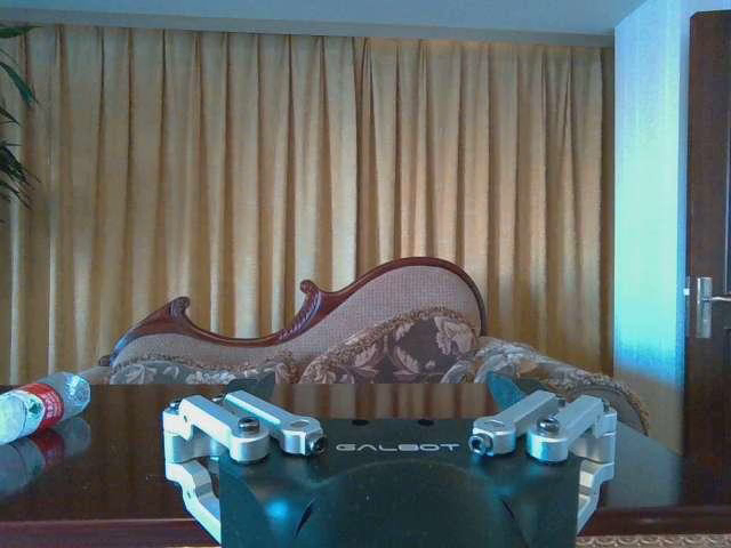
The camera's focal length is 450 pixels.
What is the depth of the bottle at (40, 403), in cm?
58.0
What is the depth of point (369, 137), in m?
2.58
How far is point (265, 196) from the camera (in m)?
2.52
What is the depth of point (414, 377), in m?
1.72
